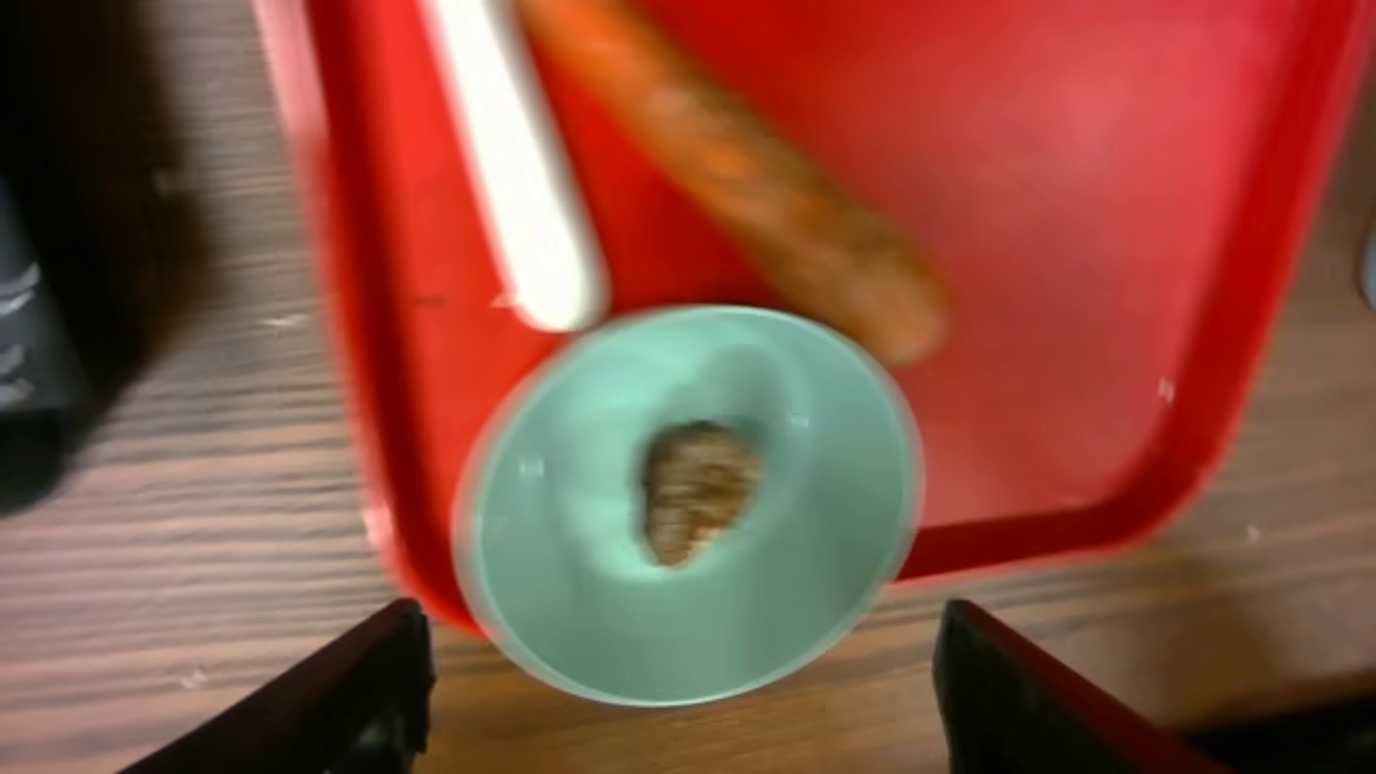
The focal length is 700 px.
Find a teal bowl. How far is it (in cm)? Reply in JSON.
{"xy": [807, 527], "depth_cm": 22.8}
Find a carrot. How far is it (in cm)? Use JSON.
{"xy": [732, 173], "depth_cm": 17.1}
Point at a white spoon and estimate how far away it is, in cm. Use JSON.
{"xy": [517, 162], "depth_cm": 17.3}
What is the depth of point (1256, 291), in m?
0.239
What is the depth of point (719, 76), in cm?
18.5
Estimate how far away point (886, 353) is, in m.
0.187
